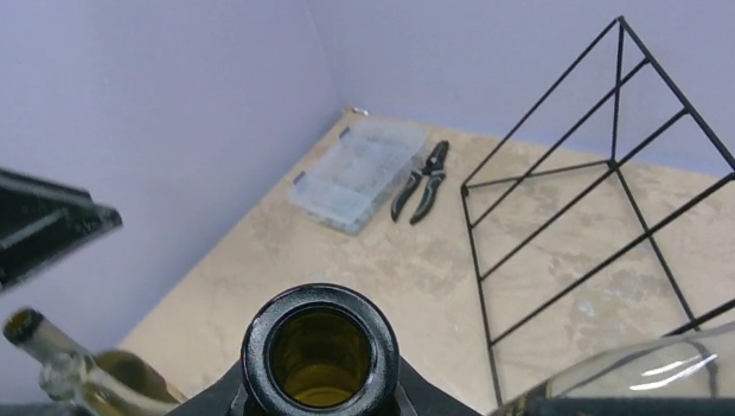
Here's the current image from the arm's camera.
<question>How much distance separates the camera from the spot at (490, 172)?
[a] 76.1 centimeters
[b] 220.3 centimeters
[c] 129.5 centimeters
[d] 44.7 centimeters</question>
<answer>[a] 76.1 centimeters</answer>
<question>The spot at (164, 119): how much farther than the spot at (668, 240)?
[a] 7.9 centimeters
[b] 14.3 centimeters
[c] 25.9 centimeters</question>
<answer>[b] 14.3 centimeters</answer>
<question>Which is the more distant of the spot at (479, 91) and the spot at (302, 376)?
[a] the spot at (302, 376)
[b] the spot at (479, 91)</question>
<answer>[b] the spot at (479, 91)</answer>
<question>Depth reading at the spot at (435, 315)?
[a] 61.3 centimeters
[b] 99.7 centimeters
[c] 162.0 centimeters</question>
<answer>[a] 61.3 centimeters</answer>
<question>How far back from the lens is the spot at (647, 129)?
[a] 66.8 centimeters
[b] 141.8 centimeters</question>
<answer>[a] 66.8 centimeters</answer>
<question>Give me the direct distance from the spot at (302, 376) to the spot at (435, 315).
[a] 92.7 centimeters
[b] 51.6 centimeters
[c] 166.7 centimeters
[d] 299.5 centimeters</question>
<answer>[b] 51.6 centimeters</answer>
